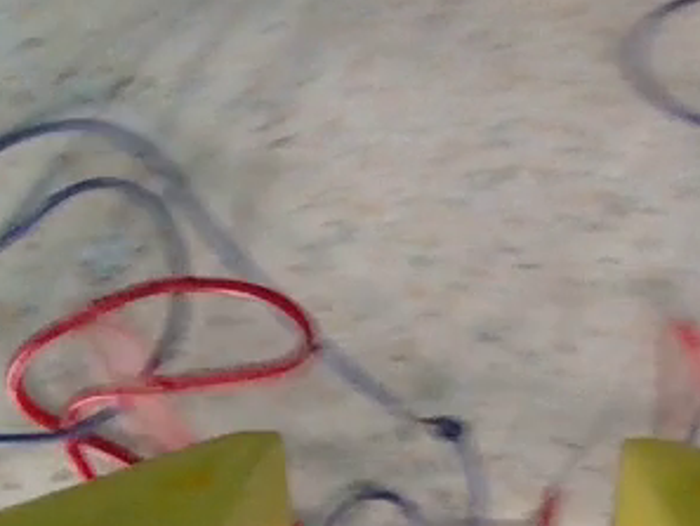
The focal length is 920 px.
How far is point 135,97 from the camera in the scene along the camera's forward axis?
0.556 feet

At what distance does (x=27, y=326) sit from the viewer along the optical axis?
0.173 meters

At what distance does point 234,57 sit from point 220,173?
2.2 cm

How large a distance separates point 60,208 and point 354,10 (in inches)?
2.61

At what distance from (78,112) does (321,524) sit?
0.315ft

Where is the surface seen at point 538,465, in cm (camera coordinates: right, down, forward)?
(4.3, 4.5, 21.1)

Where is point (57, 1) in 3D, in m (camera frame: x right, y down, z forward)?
(-0.051, -0.046, 0.162)

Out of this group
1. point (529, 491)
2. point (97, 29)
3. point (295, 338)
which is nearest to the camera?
point (97, 29)

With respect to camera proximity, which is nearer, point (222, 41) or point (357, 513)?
point (222, 41)

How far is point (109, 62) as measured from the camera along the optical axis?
0.167 metres

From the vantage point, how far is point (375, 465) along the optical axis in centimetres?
19.9

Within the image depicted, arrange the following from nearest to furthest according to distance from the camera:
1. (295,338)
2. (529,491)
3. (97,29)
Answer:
(97,29) → (295,338) → (529,491)

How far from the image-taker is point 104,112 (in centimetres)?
16.9

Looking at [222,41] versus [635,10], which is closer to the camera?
[222,41]

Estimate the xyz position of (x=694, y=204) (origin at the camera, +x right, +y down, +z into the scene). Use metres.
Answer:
(0.081, -0.014, 0.210)

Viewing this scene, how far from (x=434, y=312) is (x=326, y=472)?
3.9cm

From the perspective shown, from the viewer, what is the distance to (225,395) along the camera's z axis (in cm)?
18.6

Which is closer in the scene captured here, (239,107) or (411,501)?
(239,107)

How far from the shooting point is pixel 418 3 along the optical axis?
18.1cm

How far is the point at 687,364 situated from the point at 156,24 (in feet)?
0.471

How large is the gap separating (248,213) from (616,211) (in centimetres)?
8.3

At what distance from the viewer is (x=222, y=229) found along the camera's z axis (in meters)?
0.179

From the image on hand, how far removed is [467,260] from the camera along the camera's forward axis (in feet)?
0.641
